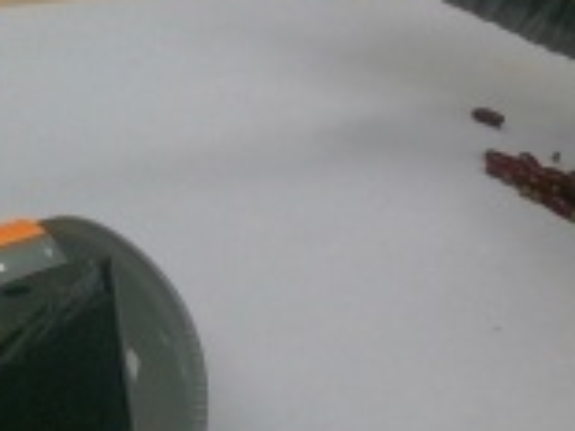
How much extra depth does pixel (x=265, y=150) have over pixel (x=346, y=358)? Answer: 9.7 cm
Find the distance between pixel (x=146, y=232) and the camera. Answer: 28.7 cm
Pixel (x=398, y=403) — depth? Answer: 23.3 cm
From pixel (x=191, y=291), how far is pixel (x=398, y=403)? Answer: 7.6 cm
